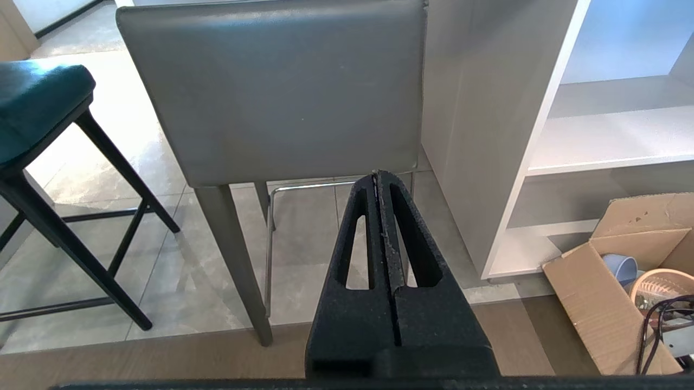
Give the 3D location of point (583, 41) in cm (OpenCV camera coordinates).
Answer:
(57.4, -37.7, 83.2)

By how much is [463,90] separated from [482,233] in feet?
1.199

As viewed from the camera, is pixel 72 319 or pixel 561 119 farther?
pixel 72 319

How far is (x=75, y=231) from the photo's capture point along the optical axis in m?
1.238

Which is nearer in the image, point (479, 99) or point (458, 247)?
point (479, 99)

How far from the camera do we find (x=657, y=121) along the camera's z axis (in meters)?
0.753

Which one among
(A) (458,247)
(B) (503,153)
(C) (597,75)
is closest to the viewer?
(B) (503,153)

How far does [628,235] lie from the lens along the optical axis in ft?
2.691

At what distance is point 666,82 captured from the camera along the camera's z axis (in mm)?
875

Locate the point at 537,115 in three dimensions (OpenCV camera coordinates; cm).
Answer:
(31.7, -13.5, 57.3)

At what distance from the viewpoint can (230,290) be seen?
3.366 ft

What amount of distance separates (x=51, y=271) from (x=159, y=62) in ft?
3.503

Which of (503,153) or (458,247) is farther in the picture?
(458,247)

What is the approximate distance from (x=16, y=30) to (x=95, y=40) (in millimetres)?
531

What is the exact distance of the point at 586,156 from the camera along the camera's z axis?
2.198ft

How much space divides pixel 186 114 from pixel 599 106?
2.904 feet

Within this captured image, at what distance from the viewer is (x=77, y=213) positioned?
1315 millimetres

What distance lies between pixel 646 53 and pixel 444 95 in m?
0.498

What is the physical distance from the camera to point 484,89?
76.2 centimetres

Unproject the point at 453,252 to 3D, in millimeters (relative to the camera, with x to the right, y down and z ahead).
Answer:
(331, 174, 1079)

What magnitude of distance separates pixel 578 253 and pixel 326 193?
81.2cm

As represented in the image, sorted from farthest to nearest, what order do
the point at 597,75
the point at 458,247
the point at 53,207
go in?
the point at 53,207, the point at 458,247, the point at 597,75

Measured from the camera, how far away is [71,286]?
1058mm
